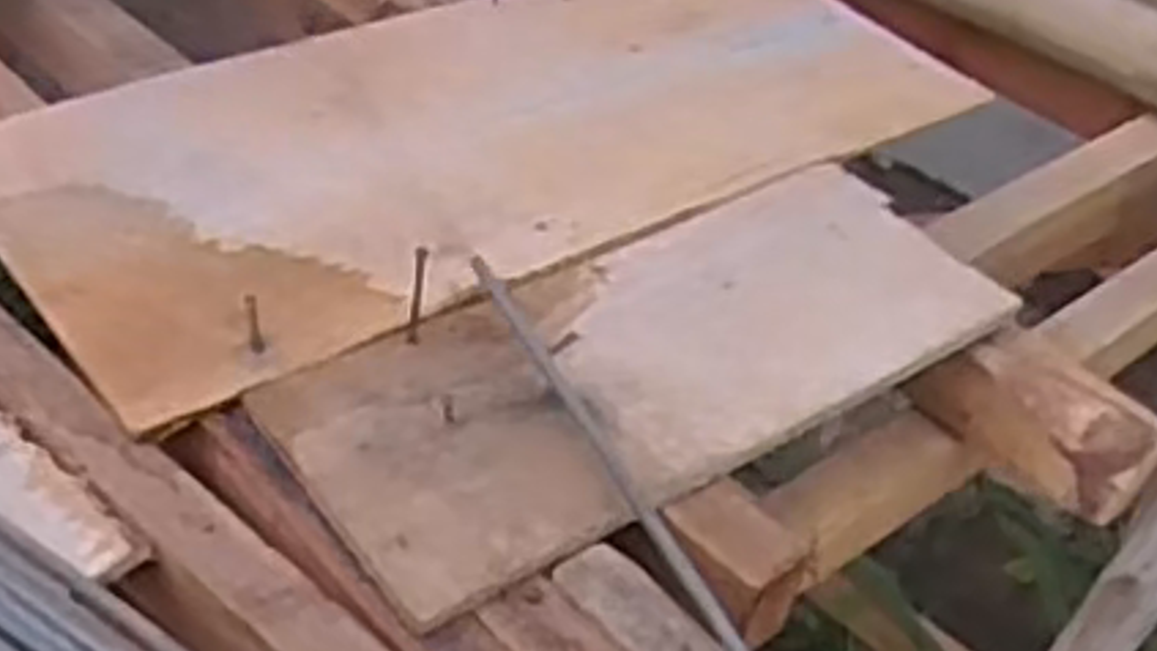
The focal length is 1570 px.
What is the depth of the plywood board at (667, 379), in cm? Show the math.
Endpoints: (330, 521), (917, 227)
Actual span ≈ 30.8 cm
Span in the image = √((917 - 330)² + (521 - 227)²) = 657 px
Distance from the camera = focal length × actual span / span in the image = 1570 × 30.8 / 657 = 73.6 cm
